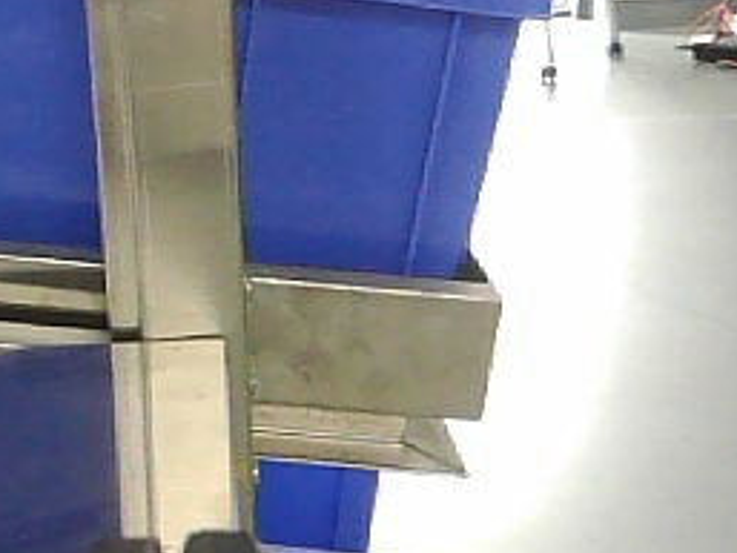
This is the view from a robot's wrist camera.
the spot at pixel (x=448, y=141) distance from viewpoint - 762 mm.
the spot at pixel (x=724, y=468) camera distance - 2387 mm.
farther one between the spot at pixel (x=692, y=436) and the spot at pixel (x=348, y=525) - The spot at pixel (x=692, y=436).
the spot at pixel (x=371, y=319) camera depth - 736 mm.
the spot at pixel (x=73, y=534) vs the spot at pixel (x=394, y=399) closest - The spot at pixel (x=73, y=534).
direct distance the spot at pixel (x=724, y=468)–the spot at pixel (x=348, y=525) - 1168 mm.
